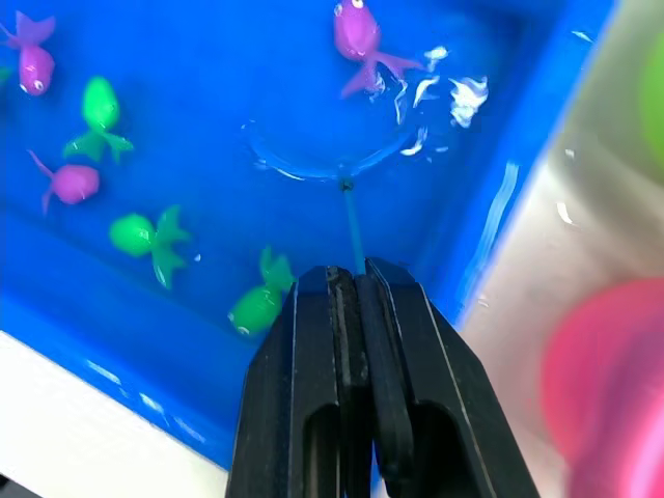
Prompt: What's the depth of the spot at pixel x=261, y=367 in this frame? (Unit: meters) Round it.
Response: 0.06 meters

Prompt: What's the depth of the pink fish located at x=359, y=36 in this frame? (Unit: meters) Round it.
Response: 0.16 meters

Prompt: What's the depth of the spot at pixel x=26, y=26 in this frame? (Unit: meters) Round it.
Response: 0.19 meters

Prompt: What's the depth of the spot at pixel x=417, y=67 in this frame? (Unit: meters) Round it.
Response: 0.16 meters

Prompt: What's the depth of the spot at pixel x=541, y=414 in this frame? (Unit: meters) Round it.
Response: 0.17 meters

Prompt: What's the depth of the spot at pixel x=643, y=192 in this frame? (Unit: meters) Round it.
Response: 0.17 meters

